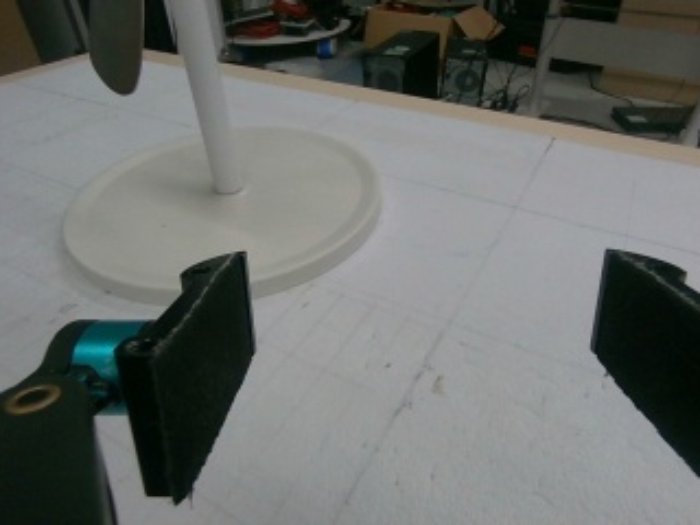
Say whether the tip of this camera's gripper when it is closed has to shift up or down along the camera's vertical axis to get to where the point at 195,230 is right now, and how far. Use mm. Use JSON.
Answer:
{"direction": "up", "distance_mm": 26}

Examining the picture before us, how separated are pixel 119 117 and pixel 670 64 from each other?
1.936m

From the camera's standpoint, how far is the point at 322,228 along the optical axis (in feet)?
0.954

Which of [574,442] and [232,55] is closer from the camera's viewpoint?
[574,442]

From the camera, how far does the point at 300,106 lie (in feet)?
1.595

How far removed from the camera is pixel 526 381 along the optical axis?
0.694ft

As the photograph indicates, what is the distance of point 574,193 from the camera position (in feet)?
1.110

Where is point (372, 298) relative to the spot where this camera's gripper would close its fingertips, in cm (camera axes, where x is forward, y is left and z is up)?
(14.7, 0.2, -1.3)

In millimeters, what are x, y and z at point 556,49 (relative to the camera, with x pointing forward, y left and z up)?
(1856, -830, 857)

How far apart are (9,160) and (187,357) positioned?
43.2 centimetres

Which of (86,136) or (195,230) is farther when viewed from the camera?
(86,136)

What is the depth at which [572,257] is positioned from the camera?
0.920 feet

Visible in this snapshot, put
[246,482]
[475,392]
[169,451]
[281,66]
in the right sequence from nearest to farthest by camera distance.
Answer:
[169,451] < [246,482] < [475,392] < [281,66]

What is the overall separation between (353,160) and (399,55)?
1458 mm

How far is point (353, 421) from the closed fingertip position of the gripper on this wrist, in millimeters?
108

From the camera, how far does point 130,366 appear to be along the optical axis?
65 millimetres

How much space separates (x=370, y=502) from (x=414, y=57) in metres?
1.755

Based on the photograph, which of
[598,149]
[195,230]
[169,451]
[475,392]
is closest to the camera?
[169,451]

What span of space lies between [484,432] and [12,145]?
18.07 inches

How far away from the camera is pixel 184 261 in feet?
0.892

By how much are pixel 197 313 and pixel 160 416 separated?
0.71 inches

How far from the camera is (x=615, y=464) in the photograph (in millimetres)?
179

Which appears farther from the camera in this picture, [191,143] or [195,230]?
[191,143]

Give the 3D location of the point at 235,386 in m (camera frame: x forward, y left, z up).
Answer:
(0.094, 0.022, -0.024)

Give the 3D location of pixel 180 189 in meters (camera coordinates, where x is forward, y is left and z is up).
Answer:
(0.336, 0.117, 0.051)

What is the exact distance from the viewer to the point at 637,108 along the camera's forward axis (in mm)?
2034

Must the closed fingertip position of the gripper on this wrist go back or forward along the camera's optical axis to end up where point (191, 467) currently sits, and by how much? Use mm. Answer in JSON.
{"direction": "back", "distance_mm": 38}
